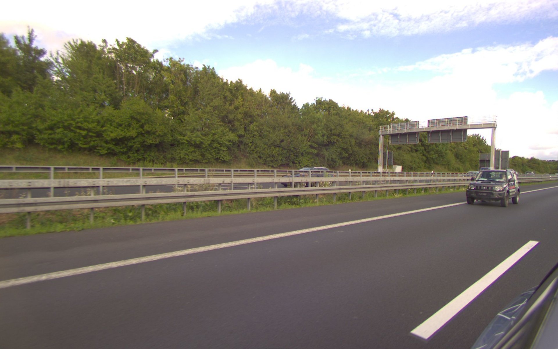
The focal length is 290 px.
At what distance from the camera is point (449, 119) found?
1697 inches

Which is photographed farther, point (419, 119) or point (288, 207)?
point (419, 119)

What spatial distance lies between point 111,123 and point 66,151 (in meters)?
4.21

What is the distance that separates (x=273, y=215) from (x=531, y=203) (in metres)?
13.5

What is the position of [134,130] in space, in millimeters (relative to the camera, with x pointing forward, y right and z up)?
(25838, -12594, 3494)

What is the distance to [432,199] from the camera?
15951 millimetres

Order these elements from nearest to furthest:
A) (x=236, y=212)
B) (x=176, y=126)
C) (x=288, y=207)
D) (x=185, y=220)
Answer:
(x=185, y=220) < (x=236, y=212) < (x=288, y=207) < (x=176, y=126)

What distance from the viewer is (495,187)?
13348 millimetres

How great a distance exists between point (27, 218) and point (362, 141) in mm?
50447

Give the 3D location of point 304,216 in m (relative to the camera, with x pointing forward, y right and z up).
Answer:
(9.27, 0.93, -1.41)

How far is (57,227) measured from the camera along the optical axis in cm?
695

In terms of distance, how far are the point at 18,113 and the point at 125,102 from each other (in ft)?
25.2

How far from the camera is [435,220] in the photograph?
889cm

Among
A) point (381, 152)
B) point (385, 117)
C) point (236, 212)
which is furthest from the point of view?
point (385, 117)

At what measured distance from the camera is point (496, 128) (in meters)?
37.6

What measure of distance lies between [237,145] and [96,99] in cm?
1675

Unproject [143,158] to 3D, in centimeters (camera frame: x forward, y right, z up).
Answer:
(2829, -1292, 121)

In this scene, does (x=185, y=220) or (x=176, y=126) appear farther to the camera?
(x=176, y=126)

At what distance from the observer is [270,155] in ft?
127

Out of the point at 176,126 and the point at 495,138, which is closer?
the point at 176,126

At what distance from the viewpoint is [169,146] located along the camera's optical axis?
30125 millimetres

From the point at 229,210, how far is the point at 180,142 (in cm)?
2233

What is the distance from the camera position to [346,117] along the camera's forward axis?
5042 cm
